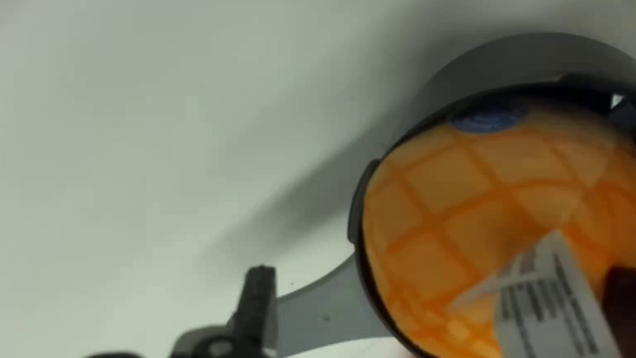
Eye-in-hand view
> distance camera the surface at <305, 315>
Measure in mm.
Its depth is about 230 millimetres.
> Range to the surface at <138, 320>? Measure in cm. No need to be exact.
It's roughly 34 centimetres from the lens.
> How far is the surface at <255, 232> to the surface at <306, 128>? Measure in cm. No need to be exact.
Around 6 centimetres.
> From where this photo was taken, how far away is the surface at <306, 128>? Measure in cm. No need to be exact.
It's 28 centimetres away.
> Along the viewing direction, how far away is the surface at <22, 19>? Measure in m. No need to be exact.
About 0.29 metres.
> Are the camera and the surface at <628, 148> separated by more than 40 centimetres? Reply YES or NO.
NO.
